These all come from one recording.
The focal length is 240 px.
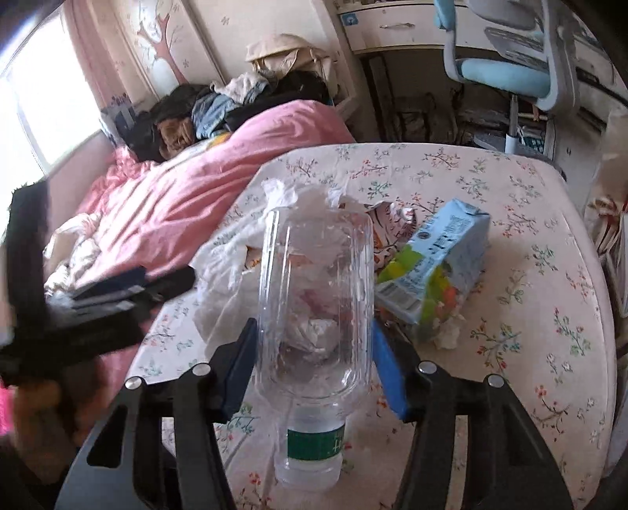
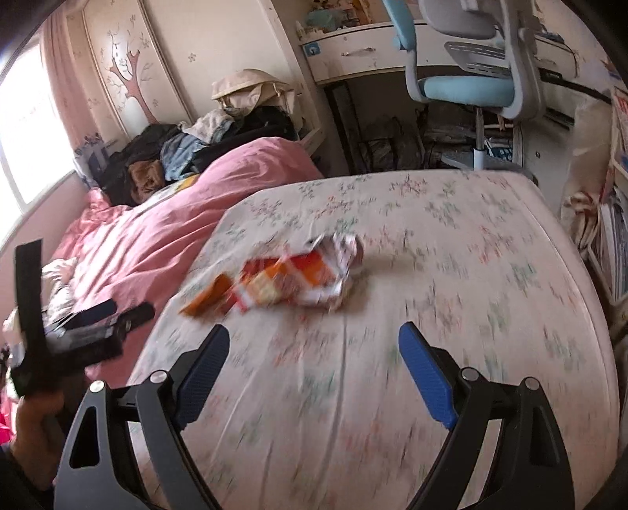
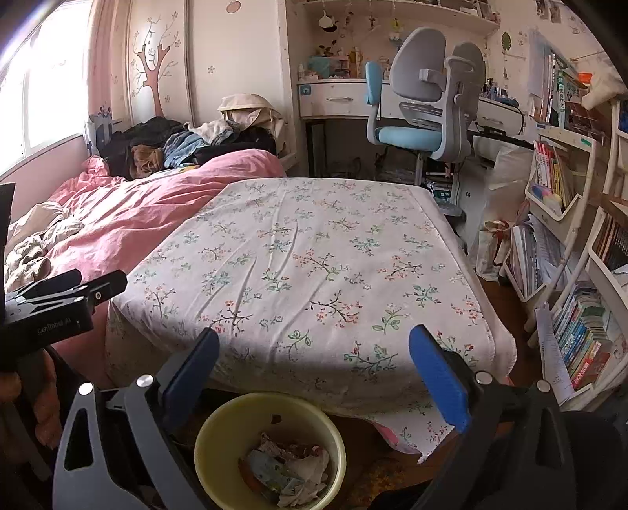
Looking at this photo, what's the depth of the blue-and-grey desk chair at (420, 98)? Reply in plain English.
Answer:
It's about 24.7 in away.
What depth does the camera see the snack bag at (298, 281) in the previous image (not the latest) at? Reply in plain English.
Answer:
8.7 in, roughly.
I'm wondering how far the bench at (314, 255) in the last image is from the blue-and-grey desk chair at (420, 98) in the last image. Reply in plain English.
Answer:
Approximately 28.8 in.
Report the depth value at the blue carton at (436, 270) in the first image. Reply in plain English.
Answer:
5.7 in.
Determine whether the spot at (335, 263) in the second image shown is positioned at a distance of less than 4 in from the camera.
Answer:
no
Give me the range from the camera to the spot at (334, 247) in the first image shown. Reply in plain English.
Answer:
Close to 5.2 in.
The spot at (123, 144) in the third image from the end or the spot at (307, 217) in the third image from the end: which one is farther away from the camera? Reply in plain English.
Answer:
It would be the spot at (123, 144) in the third image from the end.
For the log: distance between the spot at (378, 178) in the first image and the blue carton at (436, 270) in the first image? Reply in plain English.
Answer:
My estimate is 7.7 in.
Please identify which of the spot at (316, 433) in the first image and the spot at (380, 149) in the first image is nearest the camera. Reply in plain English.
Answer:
The spot at (316, 433) in the first image is the nearer one.
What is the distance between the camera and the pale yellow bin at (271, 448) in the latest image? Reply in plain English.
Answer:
I'd estimate 14.7 in.
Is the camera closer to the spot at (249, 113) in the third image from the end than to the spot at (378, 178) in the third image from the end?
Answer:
no
